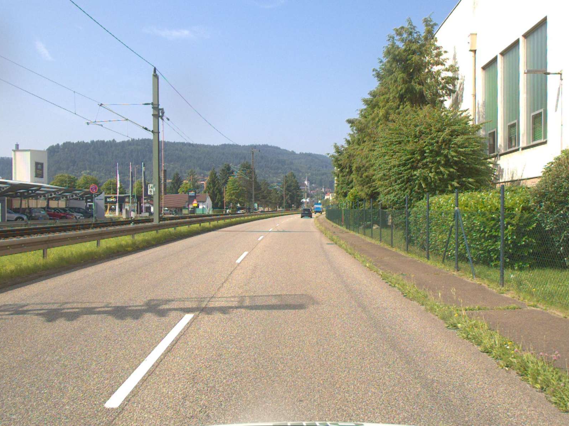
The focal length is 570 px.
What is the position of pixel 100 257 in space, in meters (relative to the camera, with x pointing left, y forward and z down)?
(5.17, 16.19, 1.21)

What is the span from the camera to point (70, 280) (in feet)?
38.7

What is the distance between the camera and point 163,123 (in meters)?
36.9

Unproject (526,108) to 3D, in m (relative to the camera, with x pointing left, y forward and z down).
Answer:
(-8.86, 20.90, -3.64)

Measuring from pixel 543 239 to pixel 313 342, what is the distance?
864 centimetres

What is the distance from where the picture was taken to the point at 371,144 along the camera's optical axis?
83.2 ft

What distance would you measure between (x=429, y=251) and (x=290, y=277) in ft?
21.6

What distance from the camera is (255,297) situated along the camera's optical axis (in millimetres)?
9953

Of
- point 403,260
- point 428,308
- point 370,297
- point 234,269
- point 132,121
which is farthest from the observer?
point 132,121

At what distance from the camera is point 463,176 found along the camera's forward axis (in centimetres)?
1990

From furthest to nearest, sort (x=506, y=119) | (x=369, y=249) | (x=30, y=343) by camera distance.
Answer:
(x=506, y=119)
(x=369, y=249)
(x=30, y=343)

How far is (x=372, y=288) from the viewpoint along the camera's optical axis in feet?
36.9

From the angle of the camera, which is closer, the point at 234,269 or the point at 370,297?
the point at 370,297

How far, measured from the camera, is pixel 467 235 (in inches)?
495

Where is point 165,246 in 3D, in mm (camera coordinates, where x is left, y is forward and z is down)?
(4654, 22460, 1233)

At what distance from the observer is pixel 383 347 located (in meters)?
6.47

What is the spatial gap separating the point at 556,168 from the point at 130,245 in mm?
13363

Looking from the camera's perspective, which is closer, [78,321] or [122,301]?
[78,321]

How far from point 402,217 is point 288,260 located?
5852 mm

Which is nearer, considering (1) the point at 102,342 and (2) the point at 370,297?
(1) the point at 102,342

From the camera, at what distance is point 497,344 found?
20.6ft

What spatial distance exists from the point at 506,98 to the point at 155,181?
21.4 meters

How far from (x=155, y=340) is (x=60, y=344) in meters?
1.03
